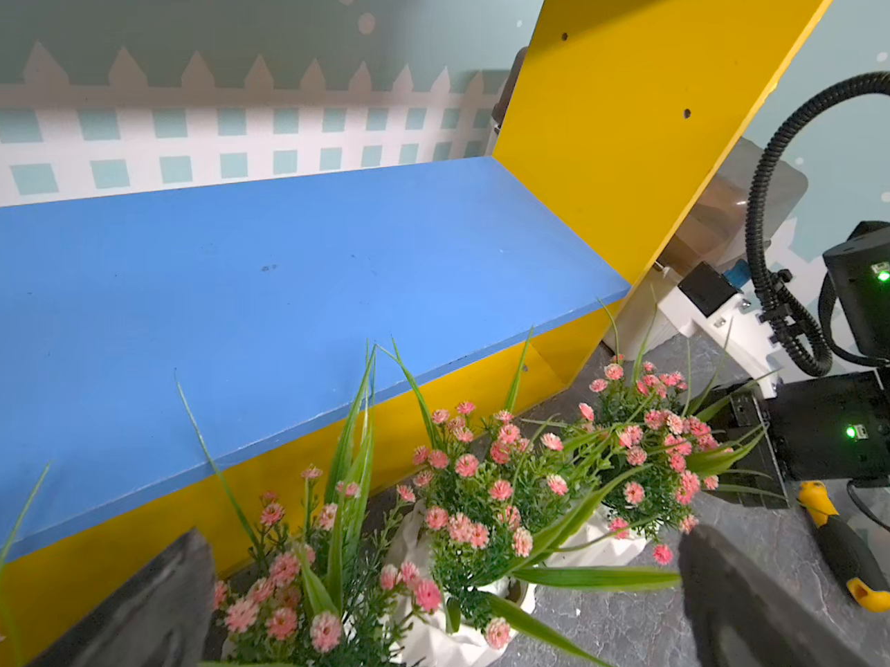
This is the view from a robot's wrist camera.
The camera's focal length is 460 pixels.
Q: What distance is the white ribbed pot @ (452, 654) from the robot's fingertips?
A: Estimated at 8.1 inches.
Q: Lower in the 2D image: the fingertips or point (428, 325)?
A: The fingertips are lower in the 2D image.
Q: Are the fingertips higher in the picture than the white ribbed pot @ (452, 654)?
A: Yes.
